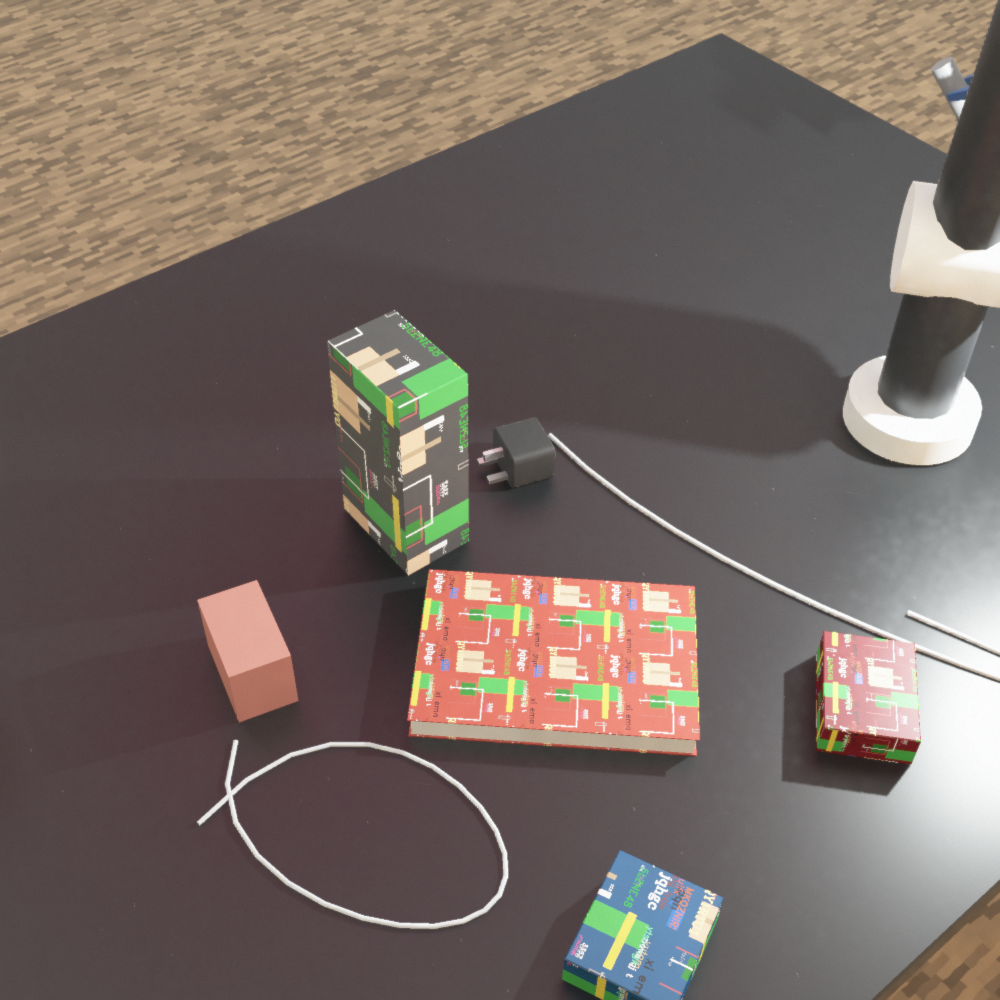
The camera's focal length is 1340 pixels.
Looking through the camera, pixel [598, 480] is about 1133 millimeters away.
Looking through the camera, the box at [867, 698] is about 948 millimeters away.
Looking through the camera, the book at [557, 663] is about 977 millimeters away.
